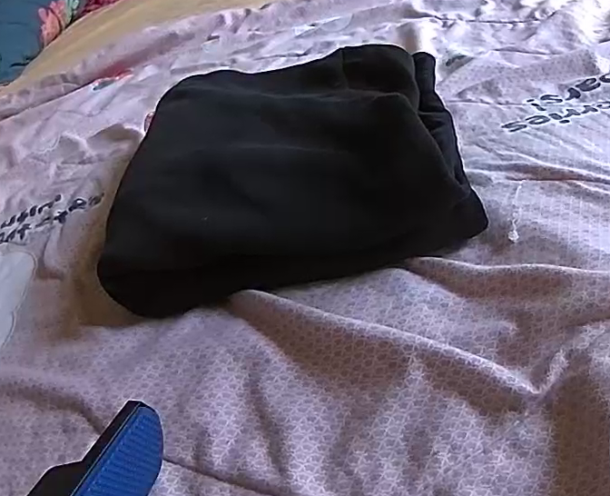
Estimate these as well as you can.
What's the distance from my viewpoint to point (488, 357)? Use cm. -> 21.6 cm
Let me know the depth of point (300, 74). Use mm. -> 410 mm
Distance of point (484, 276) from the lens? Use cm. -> 24.8 cm
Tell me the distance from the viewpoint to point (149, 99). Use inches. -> 23.7 in
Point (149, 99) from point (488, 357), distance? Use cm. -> 50.9 cm
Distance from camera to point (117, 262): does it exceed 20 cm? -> yes
